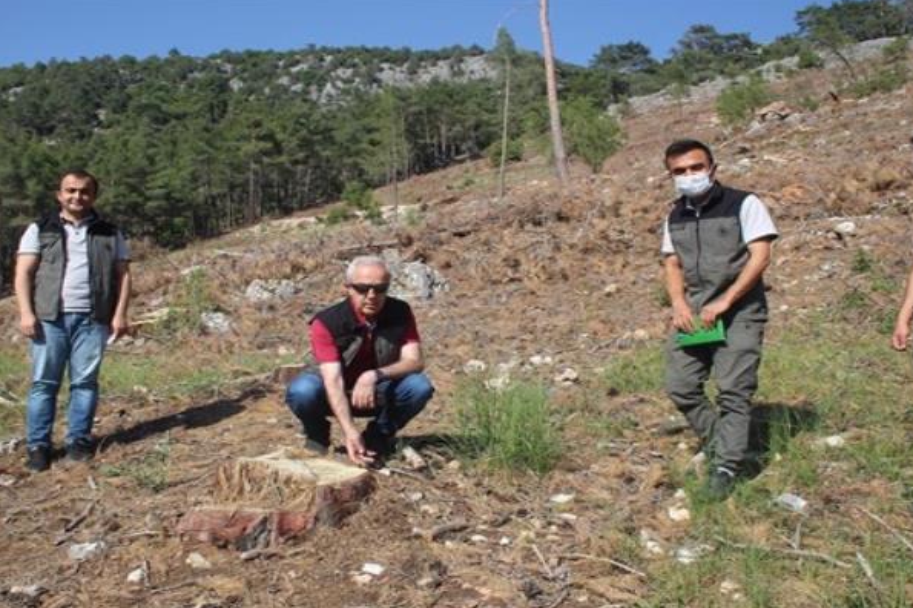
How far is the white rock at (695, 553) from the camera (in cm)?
284.9
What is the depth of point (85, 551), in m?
3.006
